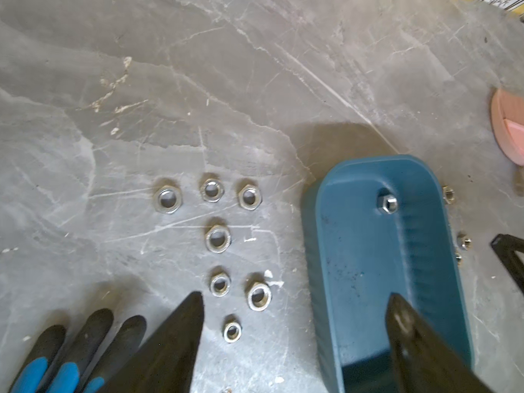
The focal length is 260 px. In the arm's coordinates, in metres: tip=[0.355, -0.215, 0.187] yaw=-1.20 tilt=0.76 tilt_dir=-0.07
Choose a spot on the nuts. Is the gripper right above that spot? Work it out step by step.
Nuts: at (216, 238)
Where the gripper would land: (224, 253)
Gap right in the image ≈ -0.007 m
Gap up in the image ≈ 0.013 m
Image right, in the arm's axes = (cos(yaw), sin(yaw)) = (cos(-1.20), sin(-1.20)) = (0.362, -0.932)
Image up, in the arm's axes = (-sin(yaw), cos(yaw)) = (0.932, 0.362)
Move = gap right × image right + gap up × image up = -0.007 × (0.362, -0.932) + 0.013 × (0.932, 0.362) = (0.010, 0.011) m
New position = tip + move = (0.355, -0.215) + (0.010, 0.011) = (0.365, -0.204) m
Distance to move = √(0.010² + 0.011²) = 0.015 m
Lined up (within 0.02 m)? 0.015 < 0.02, so yes
